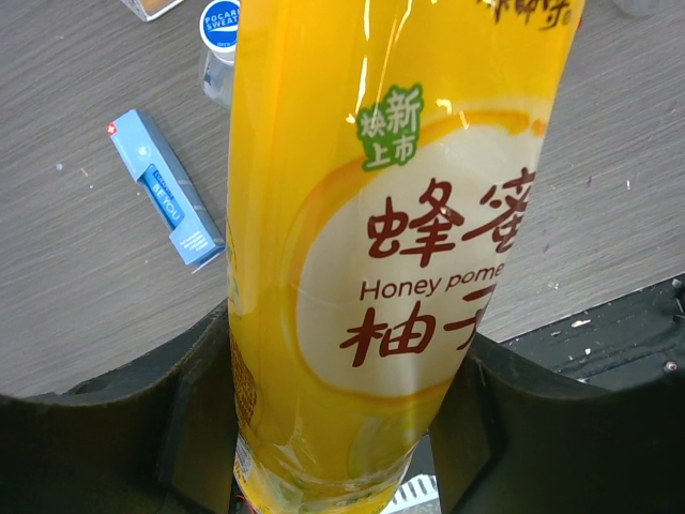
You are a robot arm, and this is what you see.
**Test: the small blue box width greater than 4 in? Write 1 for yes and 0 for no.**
0

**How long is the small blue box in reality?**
roughly 6.5 in

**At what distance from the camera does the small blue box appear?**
roughly 16.3 in

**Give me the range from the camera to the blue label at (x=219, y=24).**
roughly 8.9 in

